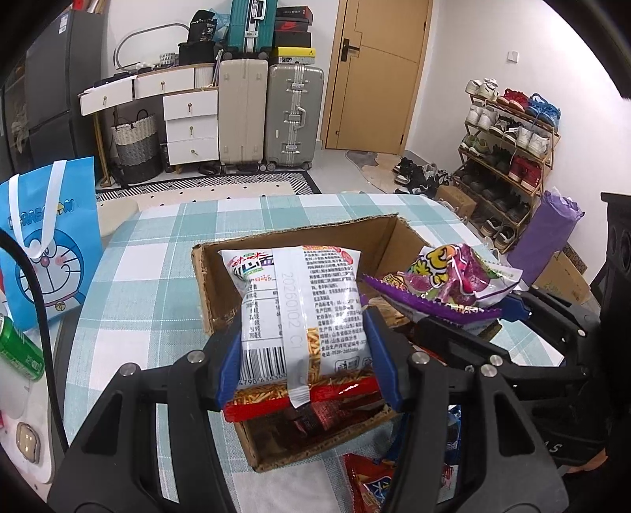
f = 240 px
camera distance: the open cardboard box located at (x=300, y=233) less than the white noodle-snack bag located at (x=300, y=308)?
Nope.

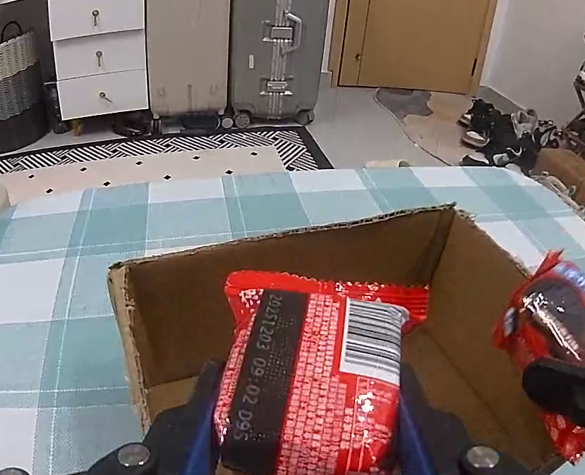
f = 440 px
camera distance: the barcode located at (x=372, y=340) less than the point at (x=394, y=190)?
Yep.

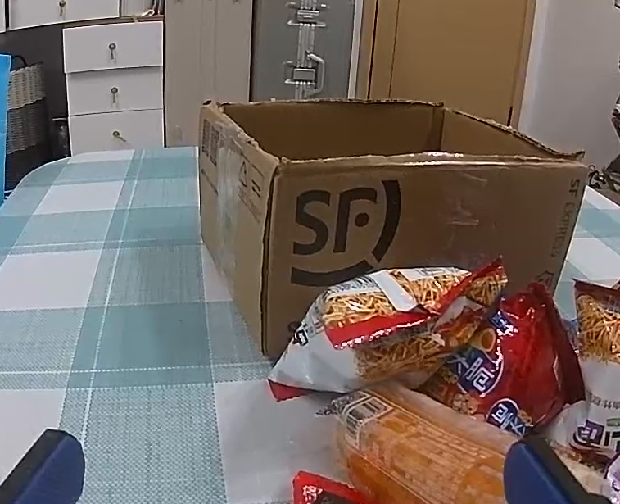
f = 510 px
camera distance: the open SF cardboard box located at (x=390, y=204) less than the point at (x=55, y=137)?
Yep.

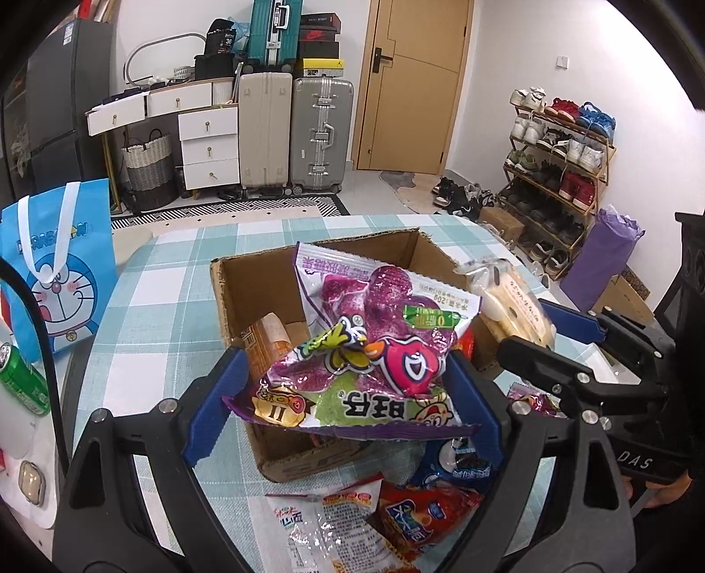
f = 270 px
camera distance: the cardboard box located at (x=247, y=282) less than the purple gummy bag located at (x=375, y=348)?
Nope.

